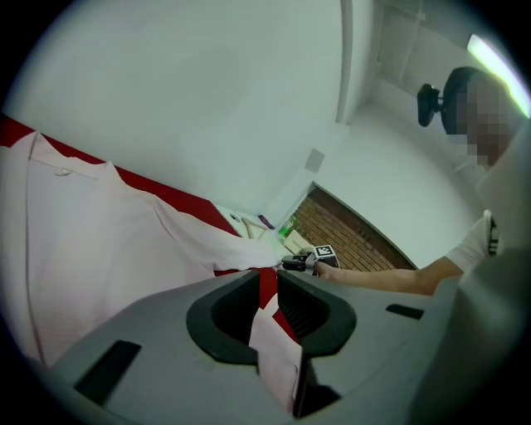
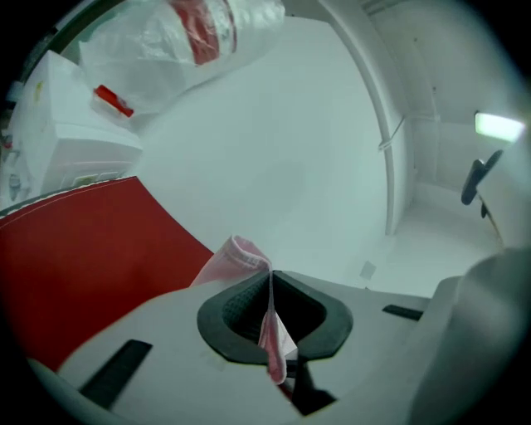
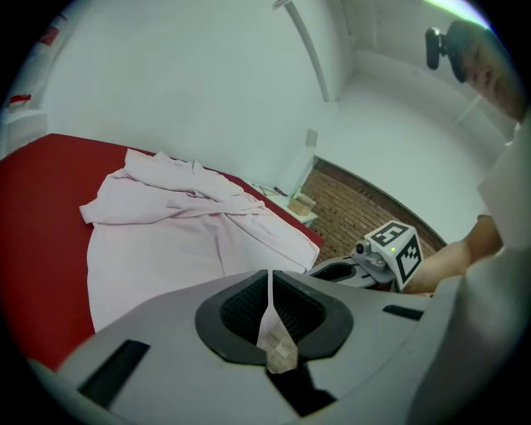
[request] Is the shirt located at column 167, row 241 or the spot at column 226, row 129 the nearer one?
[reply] the shirt located at column 167, row 241
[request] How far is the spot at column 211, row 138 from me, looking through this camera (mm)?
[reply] approx. 670 millimeters
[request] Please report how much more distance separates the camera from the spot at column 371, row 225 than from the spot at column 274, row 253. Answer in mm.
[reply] approx. 972 millimeters
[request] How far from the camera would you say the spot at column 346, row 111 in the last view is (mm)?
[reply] approx. 1256 millimeters
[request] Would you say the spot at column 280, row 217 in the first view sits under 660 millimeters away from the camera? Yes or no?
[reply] no
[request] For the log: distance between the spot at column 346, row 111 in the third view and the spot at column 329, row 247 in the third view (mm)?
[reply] approx. 1832 millimeters
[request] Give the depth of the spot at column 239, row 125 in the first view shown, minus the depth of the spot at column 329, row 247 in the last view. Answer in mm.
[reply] -1072 millimeters
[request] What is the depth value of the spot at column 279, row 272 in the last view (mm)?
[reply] approx. 100 millimeters
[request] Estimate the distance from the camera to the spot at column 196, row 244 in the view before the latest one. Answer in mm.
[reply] approx. 390 millimeters
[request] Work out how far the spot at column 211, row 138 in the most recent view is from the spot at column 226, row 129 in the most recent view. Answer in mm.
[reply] approx. 119 millimeters
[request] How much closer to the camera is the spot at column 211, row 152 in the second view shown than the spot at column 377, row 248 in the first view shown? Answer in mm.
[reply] 724 millimeters
